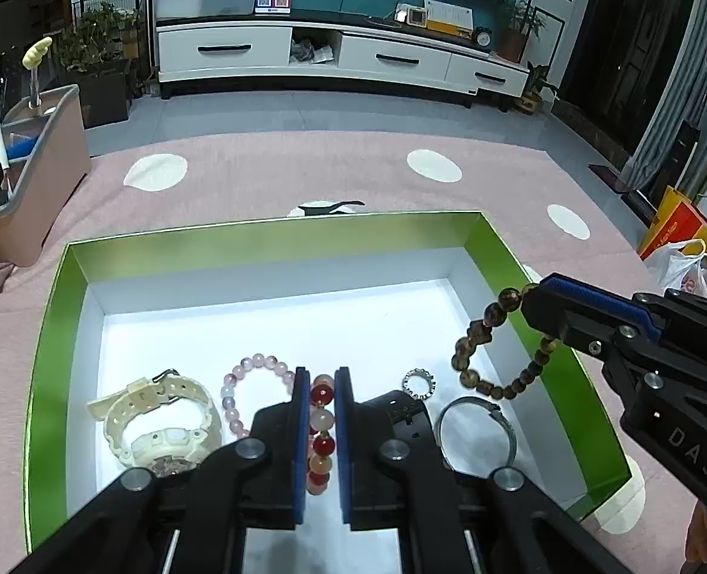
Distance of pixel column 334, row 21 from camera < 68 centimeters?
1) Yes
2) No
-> 2)
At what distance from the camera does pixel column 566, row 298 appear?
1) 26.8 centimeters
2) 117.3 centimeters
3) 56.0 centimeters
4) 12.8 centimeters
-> 4)
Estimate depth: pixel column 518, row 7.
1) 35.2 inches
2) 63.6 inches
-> 2)
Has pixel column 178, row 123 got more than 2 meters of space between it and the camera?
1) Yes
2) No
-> 2)
